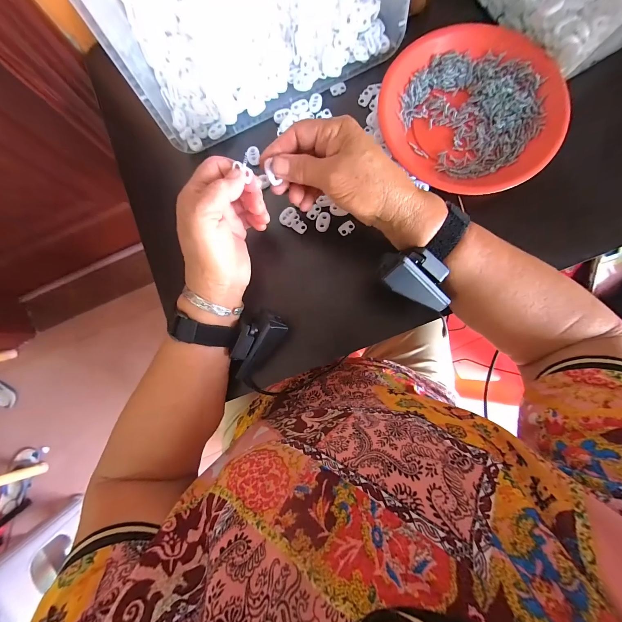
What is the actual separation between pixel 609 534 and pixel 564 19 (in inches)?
17.51

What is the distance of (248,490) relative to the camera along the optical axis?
0.210 metres

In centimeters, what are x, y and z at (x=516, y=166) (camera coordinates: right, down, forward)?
(22.1, -15.6, 30.0)

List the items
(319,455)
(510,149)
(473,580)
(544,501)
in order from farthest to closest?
(510,149)
(319,455)
(544,501)
(473,580)

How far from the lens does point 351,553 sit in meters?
0.171

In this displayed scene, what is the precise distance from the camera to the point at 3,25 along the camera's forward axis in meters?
0.319

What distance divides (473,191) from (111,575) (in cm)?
44.3

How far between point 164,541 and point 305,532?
0.104m

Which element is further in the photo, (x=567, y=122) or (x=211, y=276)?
(x=567, y=122)

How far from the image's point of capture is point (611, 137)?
355 millimetres

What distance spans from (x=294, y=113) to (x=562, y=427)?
40.1cm

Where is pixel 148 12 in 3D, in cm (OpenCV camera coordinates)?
(-17.1, -31.5, 29.3)

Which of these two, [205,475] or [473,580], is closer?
[473,580]

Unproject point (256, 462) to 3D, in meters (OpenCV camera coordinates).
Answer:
(-0.045, 0.125, 0.229)

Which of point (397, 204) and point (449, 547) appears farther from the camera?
point (397, 204)

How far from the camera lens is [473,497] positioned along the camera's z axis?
175 millimetres

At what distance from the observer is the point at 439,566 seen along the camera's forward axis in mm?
151

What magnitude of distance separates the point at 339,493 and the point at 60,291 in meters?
1.495

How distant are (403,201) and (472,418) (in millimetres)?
222

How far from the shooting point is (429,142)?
32.2 cm

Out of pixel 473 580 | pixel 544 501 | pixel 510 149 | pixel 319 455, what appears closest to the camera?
pixel 473 580

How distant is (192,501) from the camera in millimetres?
242

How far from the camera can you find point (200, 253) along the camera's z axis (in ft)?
0.723
